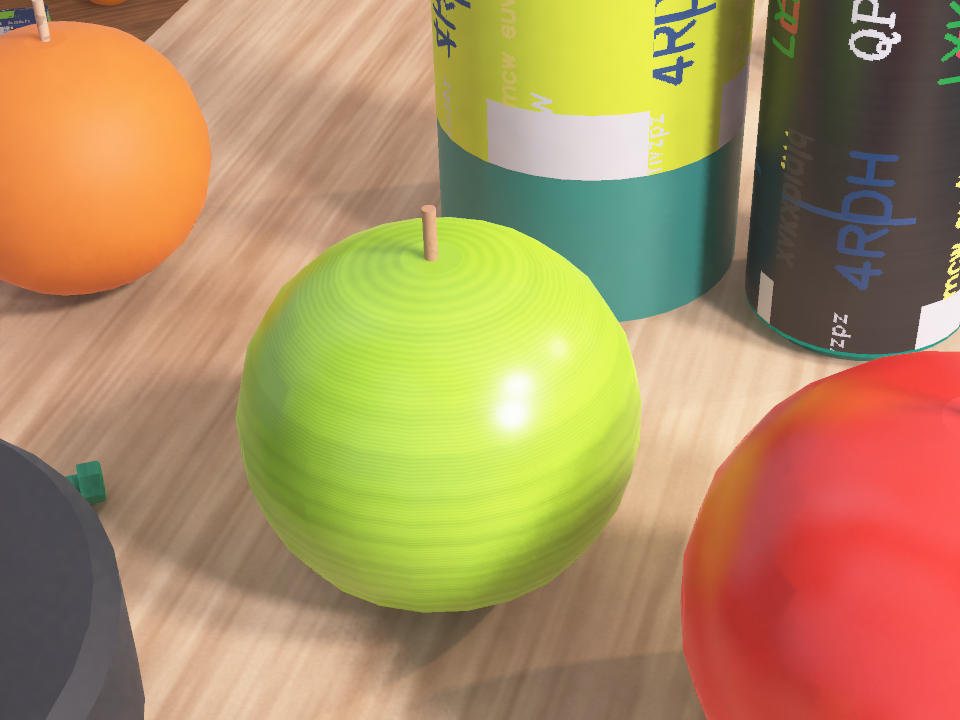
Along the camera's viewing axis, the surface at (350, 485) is 27.5 cm out.
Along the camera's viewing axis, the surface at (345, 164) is 45.7 cm out.
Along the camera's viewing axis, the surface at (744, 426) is 35.9 cm out.
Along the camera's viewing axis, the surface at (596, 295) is 29.8 cm out.
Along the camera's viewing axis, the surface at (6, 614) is 26.9 cm out.
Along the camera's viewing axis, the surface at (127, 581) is 32.5 cm out.
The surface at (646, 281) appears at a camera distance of 38.7 cm.
